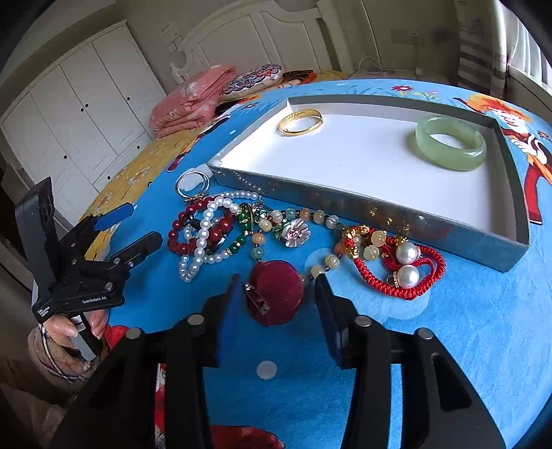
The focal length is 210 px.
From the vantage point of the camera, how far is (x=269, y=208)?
0.606ft

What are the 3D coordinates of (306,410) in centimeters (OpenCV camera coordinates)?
(1.5, 9.8, 8.3)

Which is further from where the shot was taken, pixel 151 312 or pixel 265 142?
pixel 265 142

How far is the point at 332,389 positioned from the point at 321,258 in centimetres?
8.3

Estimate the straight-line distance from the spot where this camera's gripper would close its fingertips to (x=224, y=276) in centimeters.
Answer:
5.2

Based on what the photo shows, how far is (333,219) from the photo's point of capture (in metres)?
0.145

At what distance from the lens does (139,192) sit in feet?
2.767

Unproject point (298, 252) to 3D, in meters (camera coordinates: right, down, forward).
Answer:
(0.014, 0.017, 0.149)

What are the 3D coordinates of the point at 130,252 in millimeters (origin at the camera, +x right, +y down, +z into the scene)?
(-125, 21, 149)

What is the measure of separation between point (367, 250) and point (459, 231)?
0.059 meters

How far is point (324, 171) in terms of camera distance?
0.619ft

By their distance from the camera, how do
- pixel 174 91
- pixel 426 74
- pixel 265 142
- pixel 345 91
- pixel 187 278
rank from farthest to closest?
pixel 174 91
pixel 426 74
pixel 345 91
pixel 265 142
pixel 187 278

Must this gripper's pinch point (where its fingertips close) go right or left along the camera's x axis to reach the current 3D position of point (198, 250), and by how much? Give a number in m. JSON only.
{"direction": "left", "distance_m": 0.058}

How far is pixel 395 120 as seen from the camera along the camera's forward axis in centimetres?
20.2

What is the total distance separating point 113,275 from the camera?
5.07 inches

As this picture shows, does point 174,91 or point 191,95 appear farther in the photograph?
point 174,91

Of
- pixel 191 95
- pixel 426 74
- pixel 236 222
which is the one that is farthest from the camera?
pixel 191 95

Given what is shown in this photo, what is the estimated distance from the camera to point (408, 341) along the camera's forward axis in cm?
6.4

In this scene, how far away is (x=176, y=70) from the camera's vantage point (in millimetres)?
1417

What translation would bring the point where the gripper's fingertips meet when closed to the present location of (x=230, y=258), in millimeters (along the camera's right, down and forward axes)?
(-39, -12, 38)

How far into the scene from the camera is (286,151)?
23.3 centimetres

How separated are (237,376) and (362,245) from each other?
0.116 metres

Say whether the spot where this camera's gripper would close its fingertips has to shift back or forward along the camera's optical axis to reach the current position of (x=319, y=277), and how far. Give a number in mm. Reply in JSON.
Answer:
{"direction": "back", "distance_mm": 20}

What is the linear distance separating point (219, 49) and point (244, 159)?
60.44 inches

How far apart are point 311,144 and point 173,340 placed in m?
0.223

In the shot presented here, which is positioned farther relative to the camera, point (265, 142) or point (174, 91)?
point (174, 91)

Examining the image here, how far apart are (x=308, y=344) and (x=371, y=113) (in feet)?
0.839
